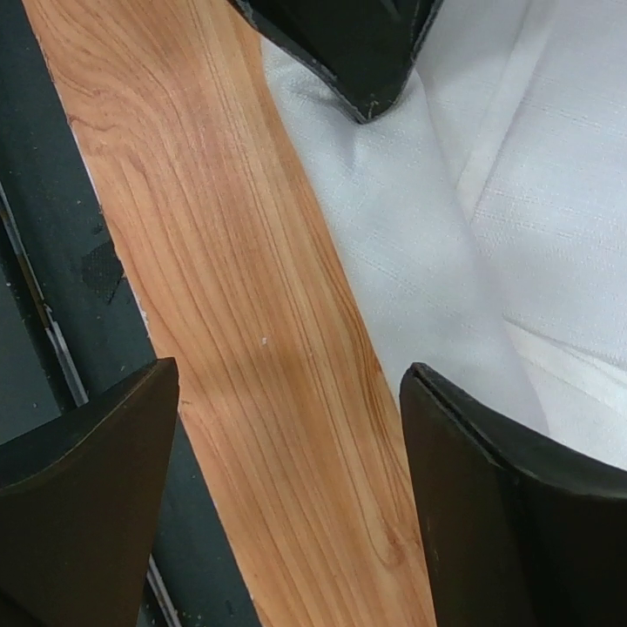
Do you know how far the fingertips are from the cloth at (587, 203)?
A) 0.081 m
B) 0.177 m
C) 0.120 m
C
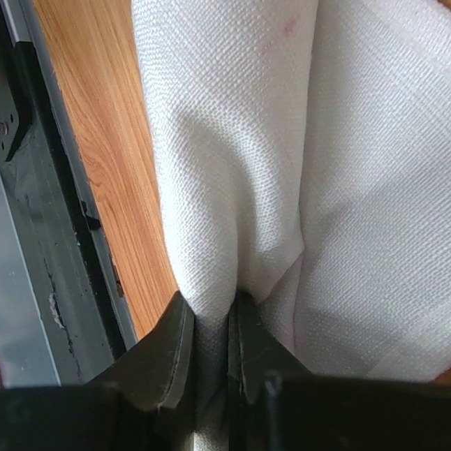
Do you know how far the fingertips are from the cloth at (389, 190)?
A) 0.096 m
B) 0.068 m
B
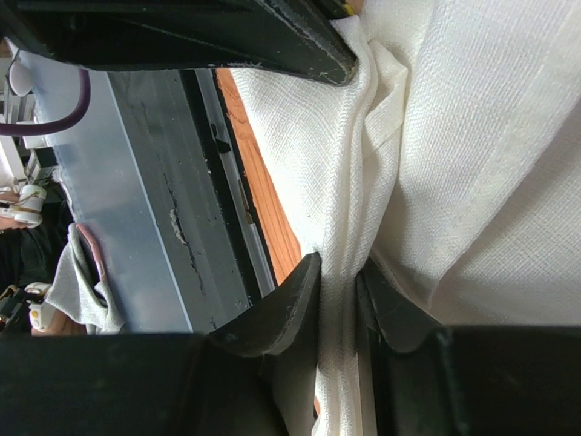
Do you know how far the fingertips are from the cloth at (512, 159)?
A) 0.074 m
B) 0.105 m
A
